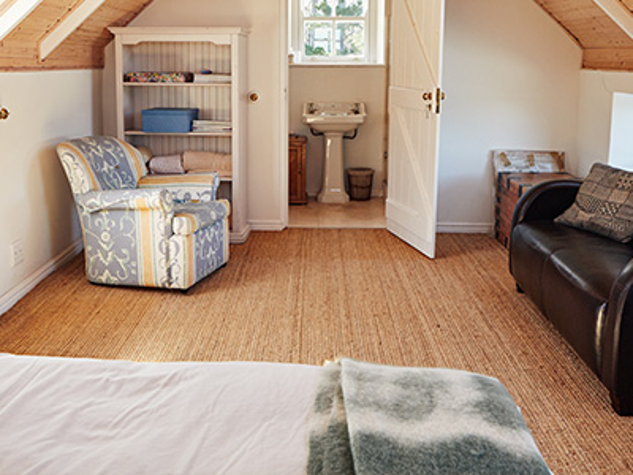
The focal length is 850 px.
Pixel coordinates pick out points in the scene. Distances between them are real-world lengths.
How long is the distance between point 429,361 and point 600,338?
2.60 ft

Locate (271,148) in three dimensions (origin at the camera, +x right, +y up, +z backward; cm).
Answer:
(-34, 68, -646)

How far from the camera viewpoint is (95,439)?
1.68m

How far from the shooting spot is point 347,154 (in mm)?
8277

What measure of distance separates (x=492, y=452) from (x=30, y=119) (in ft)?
12.8

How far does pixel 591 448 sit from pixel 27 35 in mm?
3466

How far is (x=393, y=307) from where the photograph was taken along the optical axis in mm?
4571

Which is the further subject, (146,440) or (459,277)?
(459,277)

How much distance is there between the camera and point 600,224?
4223 millimetres

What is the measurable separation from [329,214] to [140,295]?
2.83m

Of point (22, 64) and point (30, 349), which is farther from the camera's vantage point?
point (22, 64)

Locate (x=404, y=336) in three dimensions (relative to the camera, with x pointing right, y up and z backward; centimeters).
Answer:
(42, -48, -410)

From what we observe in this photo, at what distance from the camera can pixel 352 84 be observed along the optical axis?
8.07m

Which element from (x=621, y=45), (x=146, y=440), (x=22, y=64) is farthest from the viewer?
(x=621, y=45)

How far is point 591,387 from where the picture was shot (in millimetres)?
3462

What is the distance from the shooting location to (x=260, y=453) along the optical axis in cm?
161

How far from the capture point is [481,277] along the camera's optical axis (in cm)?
522

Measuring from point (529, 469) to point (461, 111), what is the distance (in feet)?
16.6

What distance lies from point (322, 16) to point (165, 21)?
2.34m

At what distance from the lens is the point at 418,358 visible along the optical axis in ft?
12.5

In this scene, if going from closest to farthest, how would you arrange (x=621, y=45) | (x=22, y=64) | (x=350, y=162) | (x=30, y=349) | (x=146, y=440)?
(x=146, y=440) → (x=30, y=349) → (x=22, y=64) → (x=621, y=45) → (x=350, y=162)

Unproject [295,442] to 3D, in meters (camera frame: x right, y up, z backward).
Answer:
(-0.04, -0.40, -1.66)

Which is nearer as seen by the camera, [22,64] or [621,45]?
[22,64]
